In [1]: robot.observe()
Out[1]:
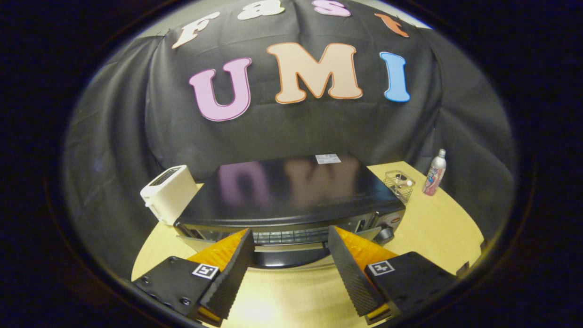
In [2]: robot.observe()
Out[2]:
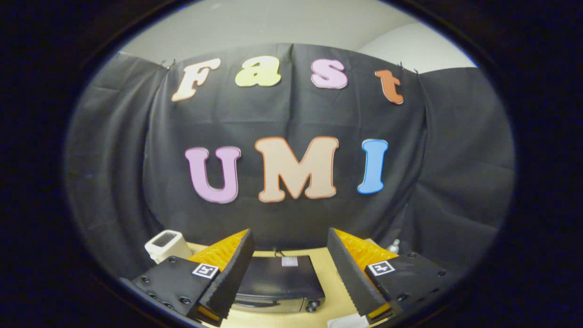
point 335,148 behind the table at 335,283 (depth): 28.0 cm.
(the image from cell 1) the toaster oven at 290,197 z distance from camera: 21.3 cm.
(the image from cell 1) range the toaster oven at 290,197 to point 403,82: 79.6 cm.
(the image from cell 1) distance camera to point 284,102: 55.4 cm.
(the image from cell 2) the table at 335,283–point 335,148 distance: 68.5 cm.
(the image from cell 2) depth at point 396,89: 71.8 cm.
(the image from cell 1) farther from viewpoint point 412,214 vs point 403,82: Point 403,82.
